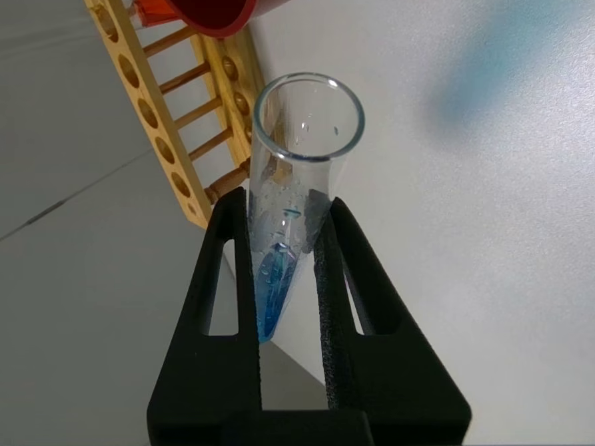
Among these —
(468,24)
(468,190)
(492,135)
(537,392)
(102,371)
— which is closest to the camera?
(468,24)

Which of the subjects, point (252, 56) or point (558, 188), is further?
point (252, 56)

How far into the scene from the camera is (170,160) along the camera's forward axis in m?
0.309

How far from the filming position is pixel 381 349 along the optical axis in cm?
8.1

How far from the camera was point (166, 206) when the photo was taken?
562 mm

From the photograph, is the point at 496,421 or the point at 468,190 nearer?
the point at 468,190

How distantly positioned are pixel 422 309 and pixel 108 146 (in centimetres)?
37.7

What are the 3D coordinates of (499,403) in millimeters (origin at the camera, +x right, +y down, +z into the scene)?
(149, 135, 343)

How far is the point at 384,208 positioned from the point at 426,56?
0.117m

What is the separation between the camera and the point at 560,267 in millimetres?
234

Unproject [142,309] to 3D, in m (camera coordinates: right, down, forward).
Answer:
(-0.220, 0.123, 0.589)

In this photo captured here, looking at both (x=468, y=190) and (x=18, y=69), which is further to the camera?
(x=18, y=69)

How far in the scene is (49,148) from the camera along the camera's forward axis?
0.434 m

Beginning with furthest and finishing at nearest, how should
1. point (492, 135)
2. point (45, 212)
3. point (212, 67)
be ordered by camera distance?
point (45, 212) → point (212, 67) → point (492, 135)

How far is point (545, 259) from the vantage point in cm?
23.7

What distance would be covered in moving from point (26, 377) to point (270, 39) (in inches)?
19.70

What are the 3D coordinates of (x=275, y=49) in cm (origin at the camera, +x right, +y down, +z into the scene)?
(-1.6, -11.8, 29.2)

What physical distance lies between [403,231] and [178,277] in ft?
1.312

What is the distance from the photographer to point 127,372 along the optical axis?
1.987 ft

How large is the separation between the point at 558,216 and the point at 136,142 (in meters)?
0.436

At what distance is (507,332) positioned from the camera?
291 mm

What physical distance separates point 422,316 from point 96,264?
0.391 meters

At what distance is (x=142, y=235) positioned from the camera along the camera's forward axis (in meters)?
0.551
